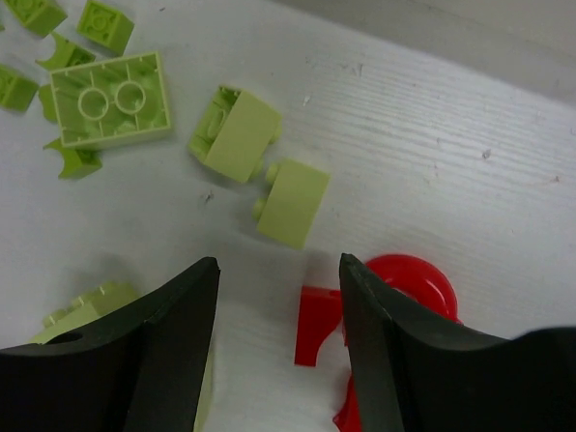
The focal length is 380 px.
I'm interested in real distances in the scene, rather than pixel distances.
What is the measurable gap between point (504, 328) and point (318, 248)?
93 mm

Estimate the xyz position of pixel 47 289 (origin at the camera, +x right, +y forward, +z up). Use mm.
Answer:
(-119, 188, -36)

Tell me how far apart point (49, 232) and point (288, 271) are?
0.118 m

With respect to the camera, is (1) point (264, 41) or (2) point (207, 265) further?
(1) point (264, 41)

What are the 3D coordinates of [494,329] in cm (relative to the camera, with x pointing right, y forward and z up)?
(9.5, 17.4, -5.2)

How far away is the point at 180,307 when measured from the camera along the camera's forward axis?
9.8 cm

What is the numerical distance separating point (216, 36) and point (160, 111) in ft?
0.149

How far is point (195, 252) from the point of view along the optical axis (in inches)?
7.12

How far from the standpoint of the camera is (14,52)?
0.178 m

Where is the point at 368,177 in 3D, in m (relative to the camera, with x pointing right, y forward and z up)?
(0.036, 0.172, 0.017)

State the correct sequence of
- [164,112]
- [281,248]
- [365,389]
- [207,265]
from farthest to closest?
[281,248], [164,112], [207,265], [365,389]

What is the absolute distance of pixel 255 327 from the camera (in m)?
0.182

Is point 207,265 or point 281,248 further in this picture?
point 281,248

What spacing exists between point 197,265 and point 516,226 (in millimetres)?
139

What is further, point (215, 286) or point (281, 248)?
point (281, 248)

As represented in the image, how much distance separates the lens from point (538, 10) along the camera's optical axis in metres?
0.132

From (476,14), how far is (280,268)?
0.135m

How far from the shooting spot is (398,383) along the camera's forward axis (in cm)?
6.6

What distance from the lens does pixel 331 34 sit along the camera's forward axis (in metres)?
0.167

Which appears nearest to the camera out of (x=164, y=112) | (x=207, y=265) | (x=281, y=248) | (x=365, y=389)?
(x=365, y=389)

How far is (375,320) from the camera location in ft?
0.277

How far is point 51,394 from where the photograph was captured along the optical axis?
2.02 inches

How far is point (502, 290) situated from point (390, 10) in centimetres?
13.5
